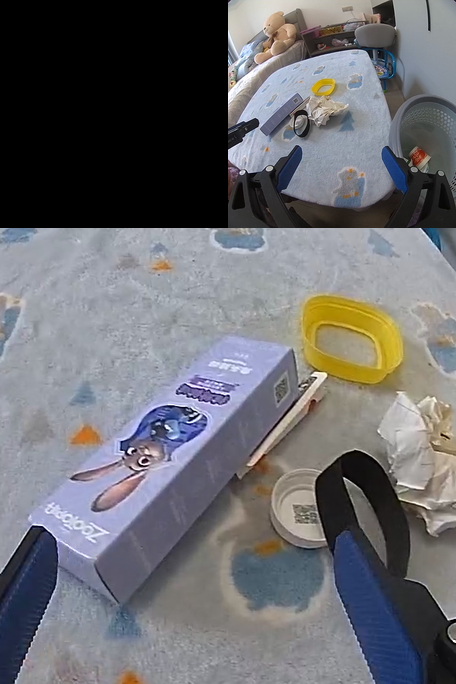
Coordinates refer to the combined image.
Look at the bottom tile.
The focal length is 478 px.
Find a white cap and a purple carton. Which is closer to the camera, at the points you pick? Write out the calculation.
White cap: at (302, 517), depth ≈ 22.7 cm
Purple carton: at (170, 462), depth ≈ 19.1 cm
Compare the depths: 19.1 < 22.7
Closer to the camera: purple carton
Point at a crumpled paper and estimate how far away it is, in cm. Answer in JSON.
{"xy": [445, 466], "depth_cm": 21.2}
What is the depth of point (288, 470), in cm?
24.6
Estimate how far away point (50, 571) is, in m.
0.11
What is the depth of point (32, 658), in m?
0.17
